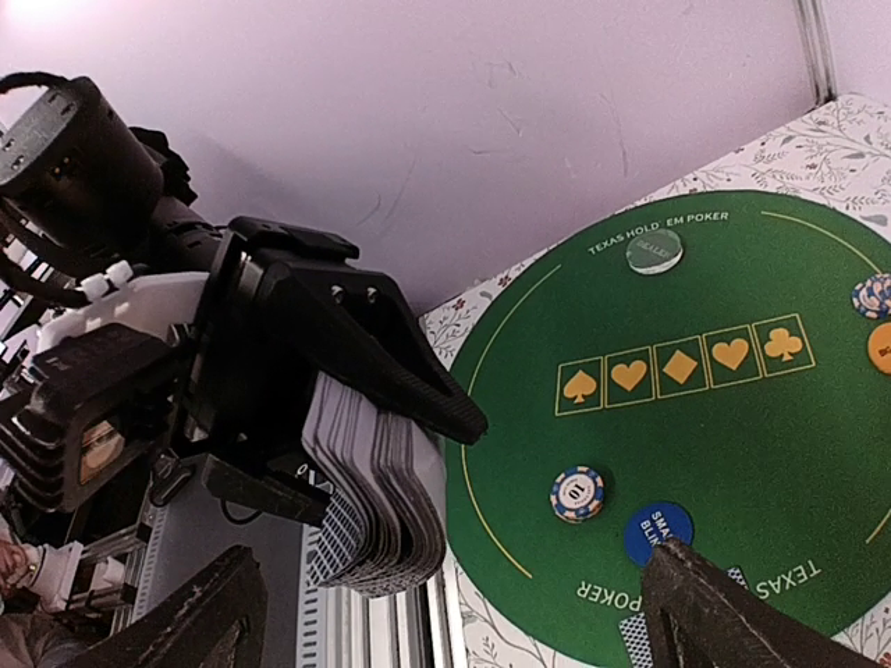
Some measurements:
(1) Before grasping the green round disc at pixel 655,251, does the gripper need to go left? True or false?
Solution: false
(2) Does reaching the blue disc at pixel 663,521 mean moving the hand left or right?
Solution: right
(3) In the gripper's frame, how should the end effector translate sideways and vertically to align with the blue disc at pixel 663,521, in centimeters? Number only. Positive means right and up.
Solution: 14.7, -15.1
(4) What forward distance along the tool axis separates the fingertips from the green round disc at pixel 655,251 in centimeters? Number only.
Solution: 38.1
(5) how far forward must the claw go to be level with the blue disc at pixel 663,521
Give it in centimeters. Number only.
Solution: 13.9
